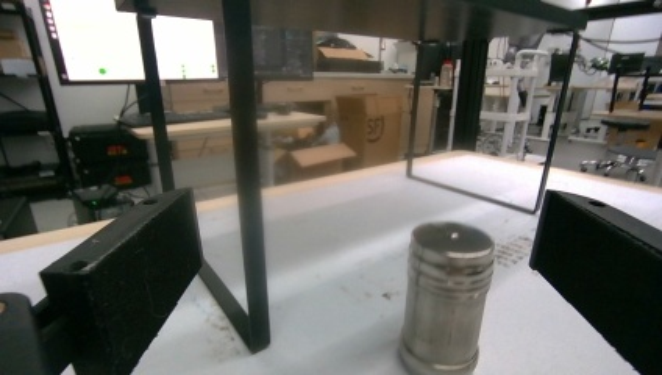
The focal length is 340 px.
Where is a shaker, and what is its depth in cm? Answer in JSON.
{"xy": [444, 299], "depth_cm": 16.0}
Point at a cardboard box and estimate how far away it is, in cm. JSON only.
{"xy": [378, 127], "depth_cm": 281.2}
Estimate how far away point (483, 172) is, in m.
0.58
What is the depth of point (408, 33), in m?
0.38
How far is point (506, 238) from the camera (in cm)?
34.4
